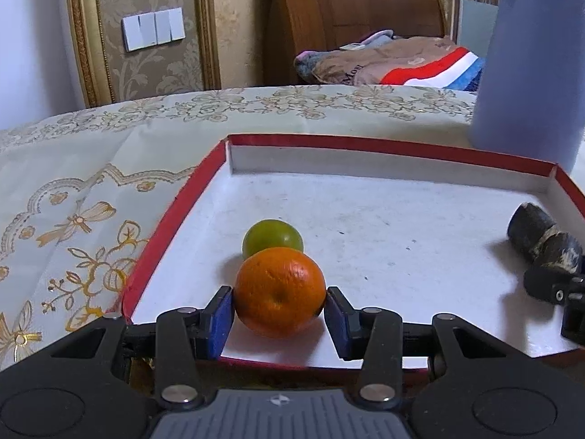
<question>Out of the red-edged white tray seen at x=395, y=152 and the green fruit seen at x=272, y=237, which is closer in? Use a full sentence.</question>
<answer>Comparing the red-edged white tray seen at x=395, y=152 and the green fruit seen at x=272, y=237, the smaller distance from the camera belongs to the green fruit.</answer>
<question>how far between the floral tablecloth seen at x=34, y=229 and the green fruit seen at x=272, y=237
Give it in metres. Use a full sentence.</question>
<answer>The floral tablecloth seen at x=34, y=229 and the green fruit seen at x=272, y=237 are 0.221 meters apart.</answer>
<question>Give me the width of the orange seen at x=279, y=292, please. Give it in metres. Use a full sentence.</question>
<answer>To grasp the orange seen at x=279, y=292, the gripper must open about 0.038 meters.</answer>
<question>The orange seen at x=279, y=292 is how far from the camera, in metres? Use a full sentence.</question>
<answer>In camera coordinates, the orange seen at x=279, y=292 has a depth of 0.134 meters.</answer>
